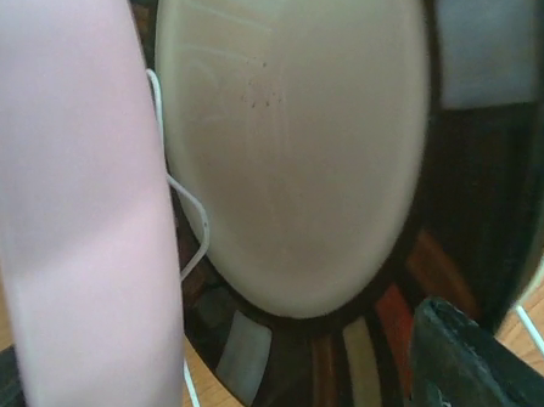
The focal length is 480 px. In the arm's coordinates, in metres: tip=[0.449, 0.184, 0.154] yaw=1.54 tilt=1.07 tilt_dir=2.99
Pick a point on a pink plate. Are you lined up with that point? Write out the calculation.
Pink plate: at (62, 168)
Where the gripper would land if lowered straight down: (217, 380)
Error right in the picture ≈ -0.038 m
Error up in the picture ≈ 0.011 m
Picture right, in the arm's axes = (cos(yaw), sin(yaw)) = (cos(1.54), sin(1.54)) = (0.031, 1.000)
Picture up, in the arm's axes = (-sin(yaw), cos(yaw)) = (-1.000, 0.031)
Move = error right * picture right + error up * picture up = -0.038 * (0.031, 1.000) + 0.011 * (-1.000, 0.031) = (-0.012, -0.038) m
Goal = tip + move = (0.449, 0.184) + (-0.012, -0.038) = (0.437, 0.146) m
Distance to move = sqrt((-0.012)^2 + (-0.038)^2) = 0.040 m
Lined up (within 0.02 m)? 0.040 >= 0.02, so no
